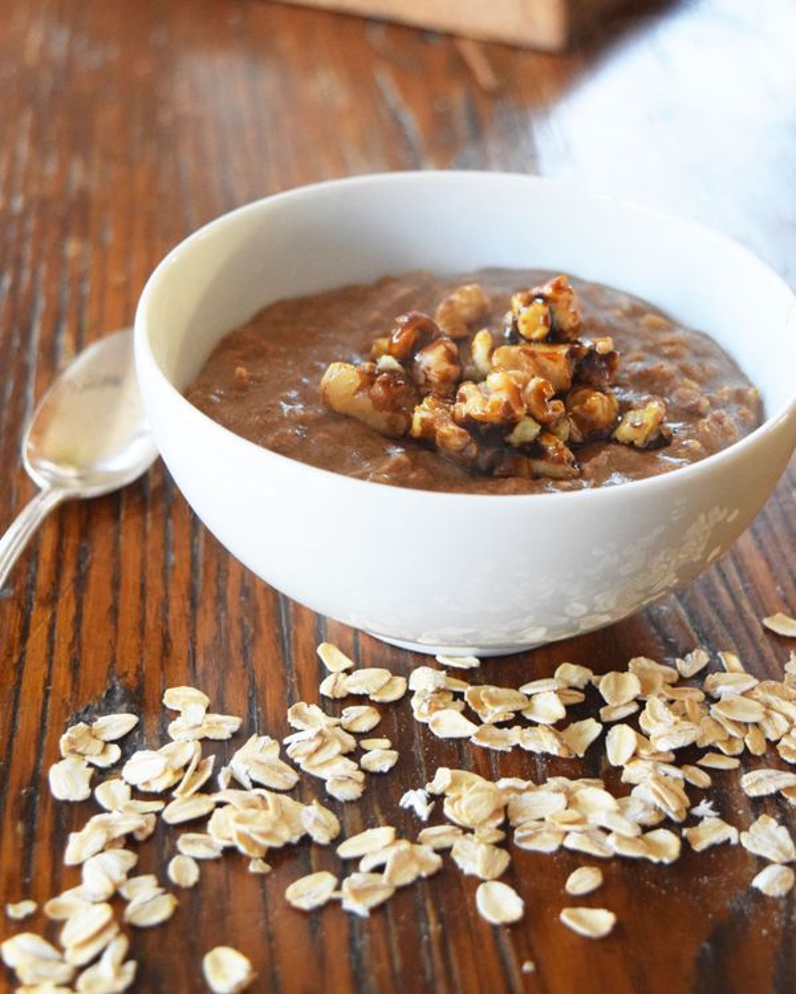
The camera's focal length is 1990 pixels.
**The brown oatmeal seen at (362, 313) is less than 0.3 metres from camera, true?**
nope

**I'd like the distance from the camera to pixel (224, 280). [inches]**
roughly 15.6 inches

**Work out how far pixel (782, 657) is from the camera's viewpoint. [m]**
roughly 0.369 metres

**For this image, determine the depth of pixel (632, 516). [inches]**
roughly 12.9 inches

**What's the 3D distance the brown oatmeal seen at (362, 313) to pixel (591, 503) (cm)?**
roughly 9.7 centimetres

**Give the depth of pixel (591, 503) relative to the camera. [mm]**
roughly 324 millimetres

